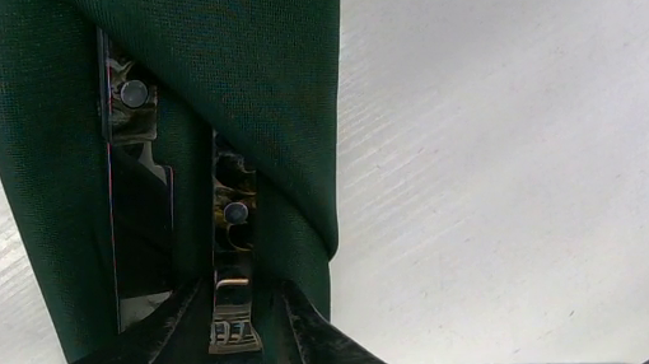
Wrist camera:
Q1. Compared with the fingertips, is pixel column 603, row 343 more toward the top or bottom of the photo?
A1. Bottom.

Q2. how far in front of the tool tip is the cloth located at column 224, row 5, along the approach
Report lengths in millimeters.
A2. 23 millimeters.

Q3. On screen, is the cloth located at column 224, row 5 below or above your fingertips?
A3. Above.

